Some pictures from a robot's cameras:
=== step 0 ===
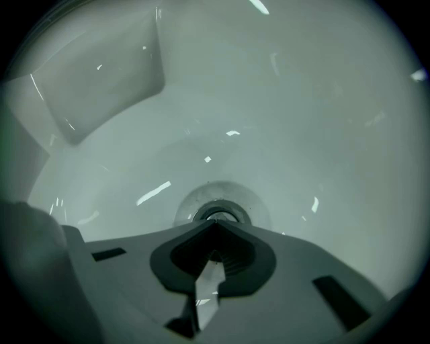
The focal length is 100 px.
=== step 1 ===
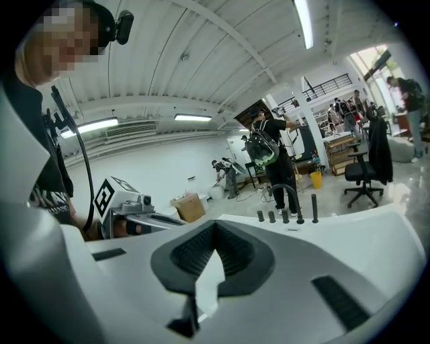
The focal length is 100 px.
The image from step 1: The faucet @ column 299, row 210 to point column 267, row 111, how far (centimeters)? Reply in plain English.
Around 384.1 cm, point to point.
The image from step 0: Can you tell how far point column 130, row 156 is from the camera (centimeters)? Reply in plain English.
24.8 cm.
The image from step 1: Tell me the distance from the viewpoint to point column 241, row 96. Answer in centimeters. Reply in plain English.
269.3 cm.
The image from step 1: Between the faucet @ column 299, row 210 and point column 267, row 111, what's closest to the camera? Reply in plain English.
The faucet @ column 299, row 210, I think.
